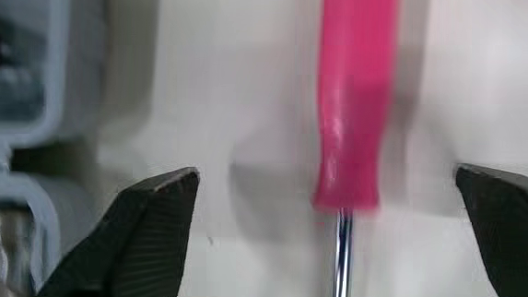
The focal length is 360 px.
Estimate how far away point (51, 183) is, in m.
0.103
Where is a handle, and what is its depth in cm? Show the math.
Position in the image: (355, 94)
Opposite edges: (319, 66), (391, 70)
Size in pixels = sqrt((391 - 319)^2 + (70 - 66)^2) = 72 px
Actual size: about 1.9 cm
Depth = focal length * actual size / size in pixels = 360 * 1.9 / 72 = 9.5 cm
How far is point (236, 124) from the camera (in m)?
0.110
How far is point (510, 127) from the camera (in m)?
0.099
